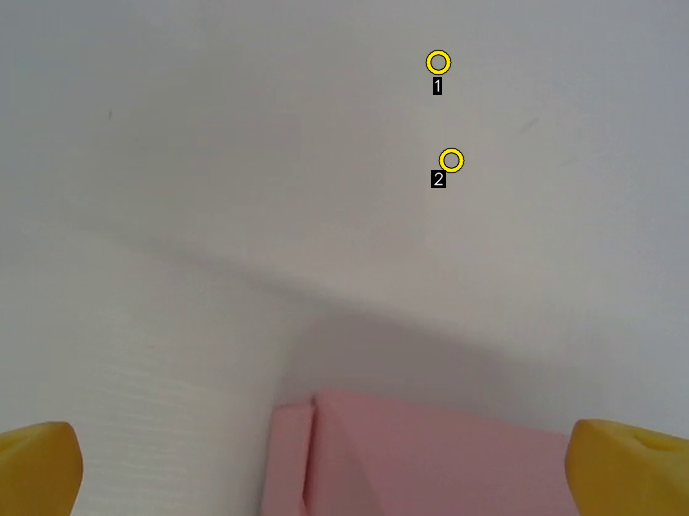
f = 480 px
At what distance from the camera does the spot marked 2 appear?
roughly 11.3 inches
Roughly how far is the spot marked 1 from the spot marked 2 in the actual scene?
roughly 2.4 inches
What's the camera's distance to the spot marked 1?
roughly 11.5 inches
